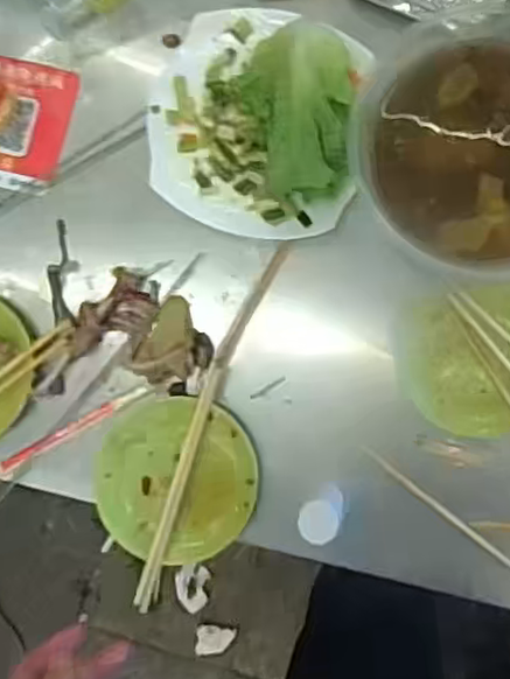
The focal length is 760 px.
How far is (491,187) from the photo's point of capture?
0.621 metres

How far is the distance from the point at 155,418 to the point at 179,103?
0.968 ft

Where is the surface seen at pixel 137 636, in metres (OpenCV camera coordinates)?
(-0.175, 0.454, 1.293)

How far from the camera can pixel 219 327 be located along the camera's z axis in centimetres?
73.1

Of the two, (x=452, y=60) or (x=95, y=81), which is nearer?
(x=452, y=60)

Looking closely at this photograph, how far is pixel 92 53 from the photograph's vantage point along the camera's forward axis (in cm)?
71.6

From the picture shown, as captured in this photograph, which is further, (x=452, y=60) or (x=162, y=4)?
(x=162, y=4)

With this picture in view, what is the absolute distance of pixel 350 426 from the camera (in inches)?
31.01

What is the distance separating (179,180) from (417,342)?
0.882ft

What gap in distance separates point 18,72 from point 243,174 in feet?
0.799

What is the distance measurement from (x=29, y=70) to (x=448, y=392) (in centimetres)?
50.6

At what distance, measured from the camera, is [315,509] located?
25.89 inches

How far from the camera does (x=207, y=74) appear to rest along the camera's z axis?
0.708 m

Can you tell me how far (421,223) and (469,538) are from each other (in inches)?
11.67

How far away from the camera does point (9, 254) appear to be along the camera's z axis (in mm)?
754

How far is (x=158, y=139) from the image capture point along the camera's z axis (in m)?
0.708

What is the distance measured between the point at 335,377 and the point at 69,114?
370 mm

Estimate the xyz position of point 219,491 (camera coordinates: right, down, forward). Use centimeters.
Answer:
(-2.8, 13.6, 73.1)

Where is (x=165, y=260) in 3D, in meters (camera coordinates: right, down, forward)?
(-0.083, -0.078, 0.730)

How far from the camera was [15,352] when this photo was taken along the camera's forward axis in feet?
2.440
